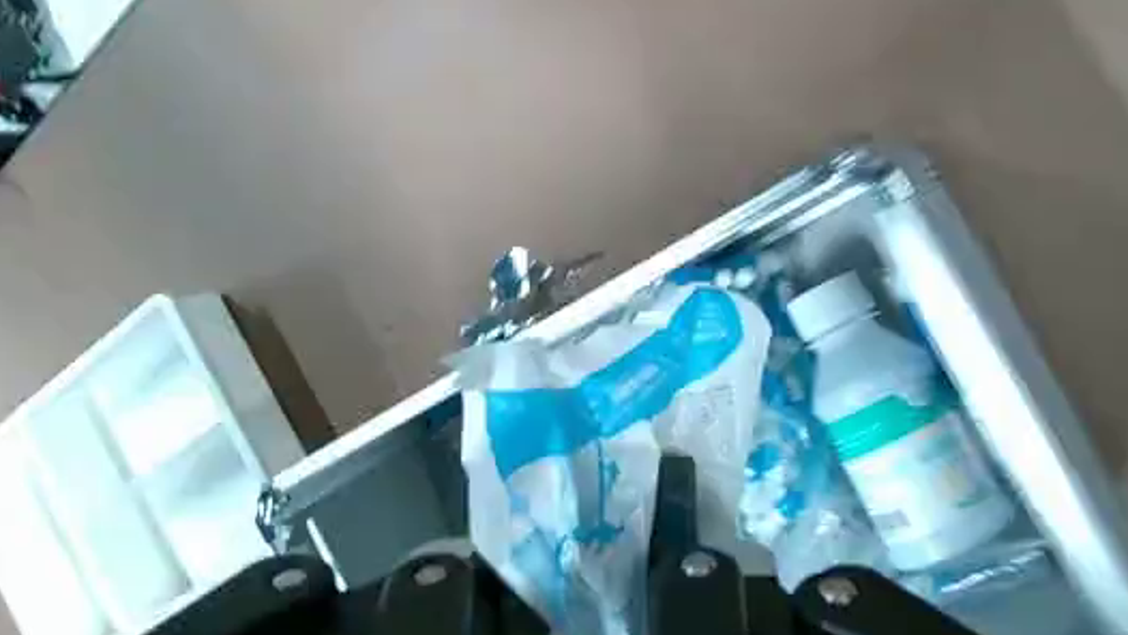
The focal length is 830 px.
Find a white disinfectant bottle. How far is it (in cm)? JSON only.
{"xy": [888, 408], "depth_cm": 27.5}
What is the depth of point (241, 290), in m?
0.441
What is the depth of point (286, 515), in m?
0.290
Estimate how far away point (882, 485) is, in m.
0.273
